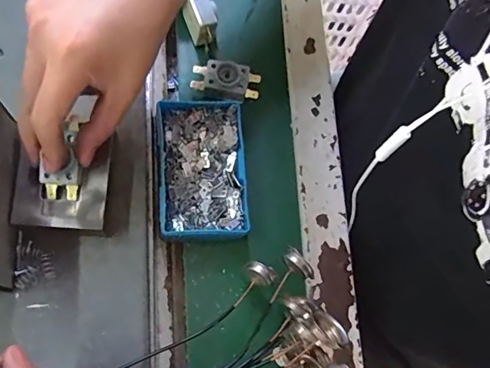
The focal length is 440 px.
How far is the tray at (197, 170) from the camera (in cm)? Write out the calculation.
Endpoints: (201, 100), (205, 240)
True span ~ 11.6 cm
Span in pixels = sqrt((205 - 201)**2 + (240 - 100)**2) = 140 px
Depth = focal length * true span / span in pixels = 440 * 11.6 / 140 = 36.5 cm
